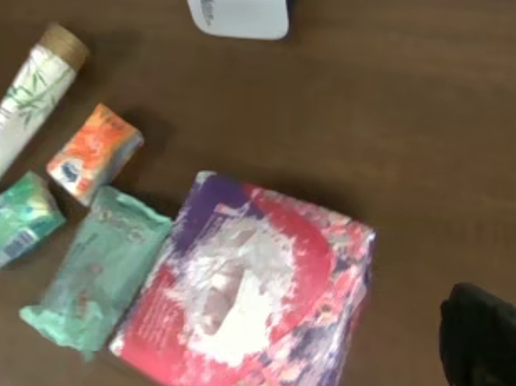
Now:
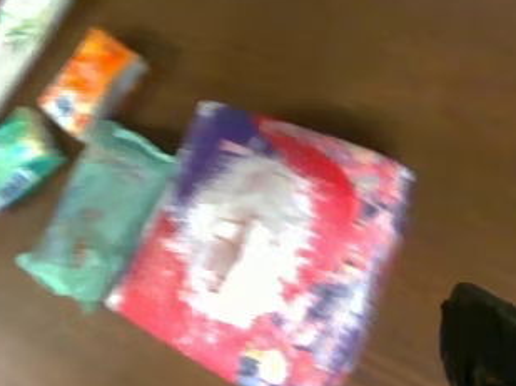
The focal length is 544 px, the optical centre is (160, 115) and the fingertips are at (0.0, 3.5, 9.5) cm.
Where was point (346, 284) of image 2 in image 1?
[323, 328]
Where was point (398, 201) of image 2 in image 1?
[365, 257]
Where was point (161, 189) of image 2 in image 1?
[159, 246]
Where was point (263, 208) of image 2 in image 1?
[253, 261]
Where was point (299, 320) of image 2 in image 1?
[284, 359]
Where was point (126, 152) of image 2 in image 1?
[127, 214]
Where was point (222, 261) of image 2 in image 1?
[217, 308]
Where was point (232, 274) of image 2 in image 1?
[226, 319]
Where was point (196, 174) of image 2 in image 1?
[193, 232]
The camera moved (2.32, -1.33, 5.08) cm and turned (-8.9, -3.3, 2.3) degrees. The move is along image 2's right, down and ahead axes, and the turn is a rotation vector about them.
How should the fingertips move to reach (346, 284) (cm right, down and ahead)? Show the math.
In image 1: (323, 328)
Lens distortion: small
Corrected for the turn = (323, 328) rotated by (8.9, 3.3, -2.3) degrees = (356, 231)
Parallax in y = 231 - 284 = -53 px
Pixels from centre = 231 - 115 = 116 px
Depth = (focal length × move down - pixels from centre × move ahead) / parallax = (544 × (-1.33) - 116 × 5.08) / (-53) = (-723.52 - 589.28) / (-53) = -1312.8 / (-53) = 24.8 cm
Right of the camera = (x - centre x) × depth / focal length = (346 - 160) × 24.8 / 544 = 8.5 cm
Down from the camera = (y - centre y) × depth / focal length = (284 - 115) × 24.8 / 544 = 7.7 cm
From the fingertips = (right, down, depth) - fingertips = (8.5, 7.7, 24.8) - (0.0, 3.5, 9.5) = (8.5, 4.2, 15.3) cm
Between the fingers? no
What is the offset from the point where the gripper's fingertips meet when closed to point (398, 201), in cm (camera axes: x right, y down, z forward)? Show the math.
In image 1: (365, 257)
Lens distortion: small
Corrected for the turn = (365, 257) rotated by (8.9, 3.3, -2.3) degrees = (399, 163)
Parallax in y = 163 - 201 = -38 px
Pixels from centre = 163 - 115 = 48 px
Depth = (focal length × move down - pixels from centre × move ahead) / parallax = (544 × (-1.33) - 48 × 5.08) / (-38) = (-723.52 - 243.84) / (-38) = -967.36 / (-38) = 25.5 cm
Right of the camera = (x - centre x) × depth / focal length = (398 - 160) × 25.5 / 544 = 11.2 cm
Down from the camera = (y - centre y) × depth / focal length = (201 - 115) × 25.5 / 544 = 4.0 cm
From the fingertips = (right, down, depth) - fingertips = (11.2, 4.0, 25.5) - (0.0, 3.5, 9.5) = (11.2, 0.5, 16.0) cm
Between the fingers? no
